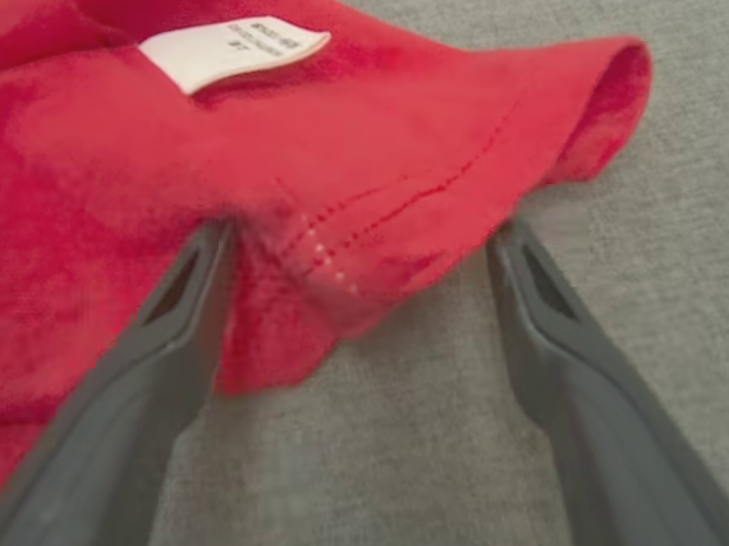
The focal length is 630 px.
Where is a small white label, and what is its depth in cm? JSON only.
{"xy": [209, 54], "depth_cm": 12.7}
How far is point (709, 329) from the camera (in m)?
0.11
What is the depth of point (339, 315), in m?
0.11
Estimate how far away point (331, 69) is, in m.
0.14
